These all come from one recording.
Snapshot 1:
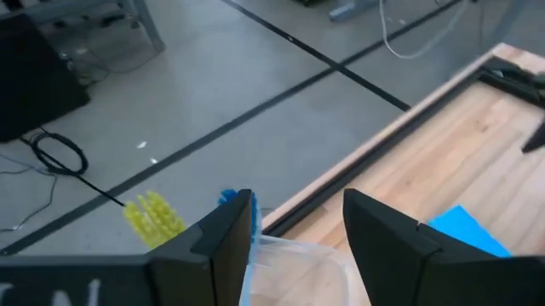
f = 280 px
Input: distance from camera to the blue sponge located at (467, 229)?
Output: About 396 millimeters from the camera.
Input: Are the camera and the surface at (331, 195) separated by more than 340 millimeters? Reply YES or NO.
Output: YES
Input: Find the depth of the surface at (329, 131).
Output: I'd estimate 1690 millimeters.
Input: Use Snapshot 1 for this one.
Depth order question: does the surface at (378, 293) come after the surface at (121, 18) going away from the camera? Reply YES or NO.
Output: NO
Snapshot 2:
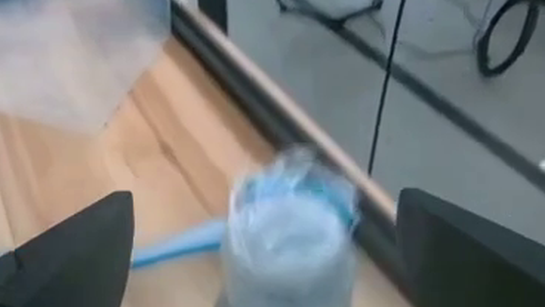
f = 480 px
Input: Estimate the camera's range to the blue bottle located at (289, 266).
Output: Roughly 100 millimeters from the viewpoint.
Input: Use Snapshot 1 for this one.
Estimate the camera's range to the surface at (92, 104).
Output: Maybe 1971 millimeters.
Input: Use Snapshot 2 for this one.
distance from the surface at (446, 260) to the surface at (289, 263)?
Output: Straight line: 30 millimeters.
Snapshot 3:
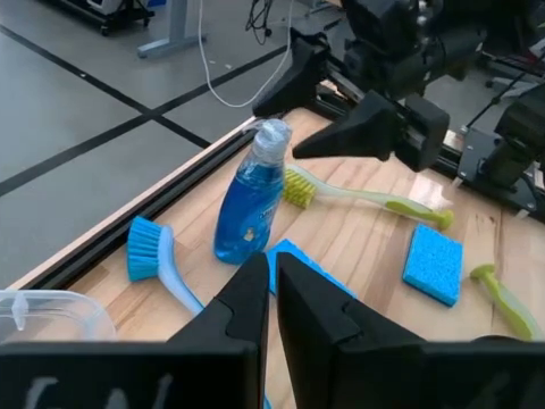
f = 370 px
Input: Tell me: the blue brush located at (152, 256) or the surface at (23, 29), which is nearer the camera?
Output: The blue brush located at (152, 256) is closer to the camera.
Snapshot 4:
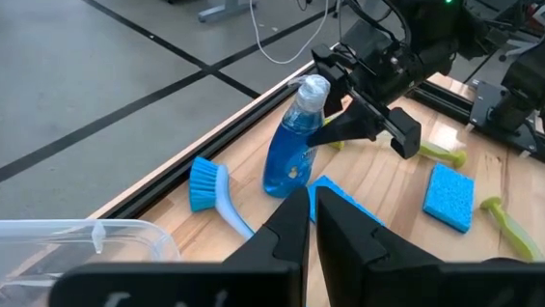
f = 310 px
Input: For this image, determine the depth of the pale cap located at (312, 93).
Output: Roughly 311 millimeters.
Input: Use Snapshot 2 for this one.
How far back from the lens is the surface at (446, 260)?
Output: It's roughly 91 millimeters from the lens.
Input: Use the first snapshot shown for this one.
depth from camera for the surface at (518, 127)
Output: Close to 528 millimeters.
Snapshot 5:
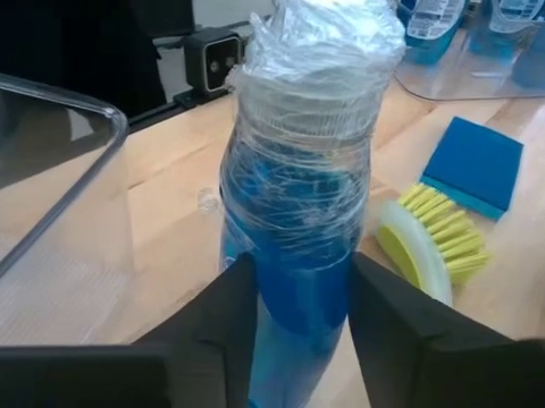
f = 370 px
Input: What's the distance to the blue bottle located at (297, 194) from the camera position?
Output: Depth: 93 millimeters.
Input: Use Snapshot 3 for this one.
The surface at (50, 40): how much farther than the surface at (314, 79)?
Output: About 2039 millimeters further away.
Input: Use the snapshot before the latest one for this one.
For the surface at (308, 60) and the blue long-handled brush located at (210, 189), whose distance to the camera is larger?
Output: That's the surface at (308, 60).
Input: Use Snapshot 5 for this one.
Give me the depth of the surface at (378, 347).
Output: Close to 79 millimeters.
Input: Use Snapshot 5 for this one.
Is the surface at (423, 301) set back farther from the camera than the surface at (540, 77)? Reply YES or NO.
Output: NO
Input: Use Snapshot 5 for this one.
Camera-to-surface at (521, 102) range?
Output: Close to 406 millimeters.
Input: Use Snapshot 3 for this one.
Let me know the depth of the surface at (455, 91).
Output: I'd estimate 3557 millimeters.
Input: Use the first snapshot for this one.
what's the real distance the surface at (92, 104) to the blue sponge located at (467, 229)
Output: Estimated: 2293 millimeters.
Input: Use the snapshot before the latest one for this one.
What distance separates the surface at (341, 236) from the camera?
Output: The surface at (341, 236) sits about 73 millimeters away.
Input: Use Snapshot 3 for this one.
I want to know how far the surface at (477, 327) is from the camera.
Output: It's 434 millimeters away.
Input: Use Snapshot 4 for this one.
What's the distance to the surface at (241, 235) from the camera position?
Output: The camera is 350 millimeters from the surface at (241, 235).
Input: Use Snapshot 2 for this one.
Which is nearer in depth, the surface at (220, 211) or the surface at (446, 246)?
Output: Pretty sure it's the surface at (446, 246).
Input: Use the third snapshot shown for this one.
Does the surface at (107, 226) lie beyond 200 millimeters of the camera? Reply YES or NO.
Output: YES
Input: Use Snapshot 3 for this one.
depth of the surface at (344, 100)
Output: About 733 millimeters from the camera.
